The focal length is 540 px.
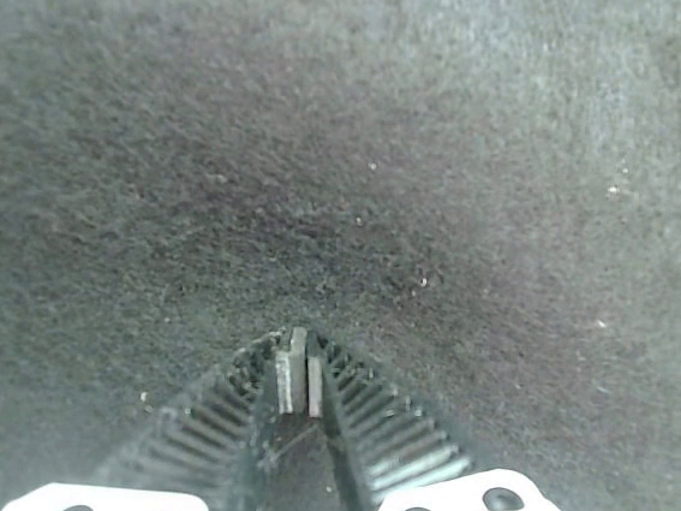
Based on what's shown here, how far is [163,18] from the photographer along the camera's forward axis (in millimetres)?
118

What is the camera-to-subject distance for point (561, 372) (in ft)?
0.49

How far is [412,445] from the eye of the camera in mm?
110

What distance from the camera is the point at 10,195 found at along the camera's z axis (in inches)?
5.19

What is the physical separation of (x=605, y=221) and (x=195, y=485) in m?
0.11

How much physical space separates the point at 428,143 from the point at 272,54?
42 mm

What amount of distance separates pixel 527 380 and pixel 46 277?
0.13 m

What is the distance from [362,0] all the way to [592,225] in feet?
0.25

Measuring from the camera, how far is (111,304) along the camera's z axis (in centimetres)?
14.2

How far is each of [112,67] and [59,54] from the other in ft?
0.04

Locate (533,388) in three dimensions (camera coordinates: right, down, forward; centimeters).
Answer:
(5.3, 3.6, 15.1)

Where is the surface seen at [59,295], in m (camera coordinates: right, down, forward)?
(-0.073, 0.010, 0.140)

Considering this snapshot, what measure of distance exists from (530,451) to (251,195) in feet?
0.35

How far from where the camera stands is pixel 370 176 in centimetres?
13.3

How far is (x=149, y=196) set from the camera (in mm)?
133

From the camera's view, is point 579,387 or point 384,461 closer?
point 384,461

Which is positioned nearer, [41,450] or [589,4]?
[589,4]

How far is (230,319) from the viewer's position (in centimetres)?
14.3

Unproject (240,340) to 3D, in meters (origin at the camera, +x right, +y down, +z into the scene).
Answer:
(-0.027, 0.023, 0.145)

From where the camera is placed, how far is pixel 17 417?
151mm

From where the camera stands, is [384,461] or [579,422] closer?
[384,461]
